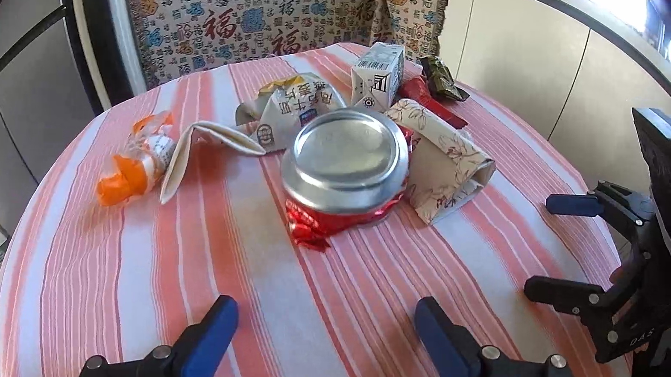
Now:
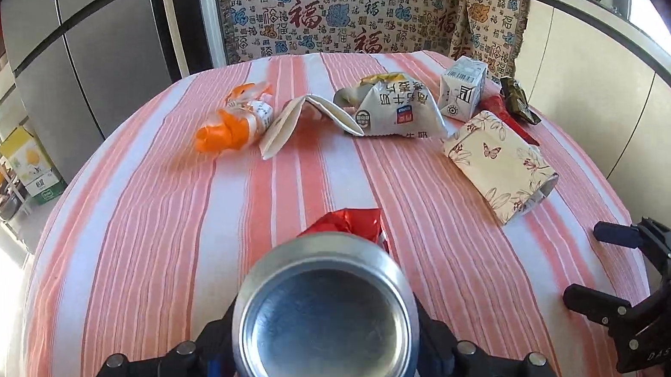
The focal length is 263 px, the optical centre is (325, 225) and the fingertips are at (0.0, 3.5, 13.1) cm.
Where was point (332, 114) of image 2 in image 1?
[225, 138]
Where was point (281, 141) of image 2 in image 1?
[177, 179]
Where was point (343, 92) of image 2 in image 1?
[243, 106]
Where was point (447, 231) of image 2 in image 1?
[370, 243]
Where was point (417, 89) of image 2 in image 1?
[319, 90]
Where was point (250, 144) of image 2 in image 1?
[152, 186]
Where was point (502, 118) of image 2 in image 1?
[423, 102]
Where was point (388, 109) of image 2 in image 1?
[289, 118]
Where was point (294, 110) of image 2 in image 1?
[185, 143]
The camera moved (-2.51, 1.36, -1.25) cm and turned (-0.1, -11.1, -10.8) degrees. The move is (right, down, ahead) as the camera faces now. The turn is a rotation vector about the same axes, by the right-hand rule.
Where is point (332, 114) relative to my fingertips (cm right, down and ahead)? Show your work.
Match in image 1: (225, 138)
Lens distortion: too large to triangulate
Estimated depth ≈ 16.5 cm
Right of the camera ≈ 0.5 cm
Down from the camera ≈ -7.5 cm
From the fingertips = (right, down, depth) − fingertips = (0.5, -7.5, 16.5) − (0.0, 3.5, 13.1) = (0.5, -11.0, 3.4) cm
Between the fingers? no
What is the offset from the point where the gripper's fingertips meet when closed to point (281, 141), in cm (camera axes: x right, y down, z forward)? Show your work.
Match in image 1: (177, 179)
Lens distortion: too large to triangulate
Estimated depth ≈ 16.2 cm
Right of the camera ≈ -2.8 cm
Down from the camera ≈ -5.5 cm
From the fingertips = (right, down, depth) − fingertips = (-2.8, -5.5, 16.2) − (0.0, 3.5, 13.1) = (-2.8, -9.0, 3.1) cm
Between the fingers? no
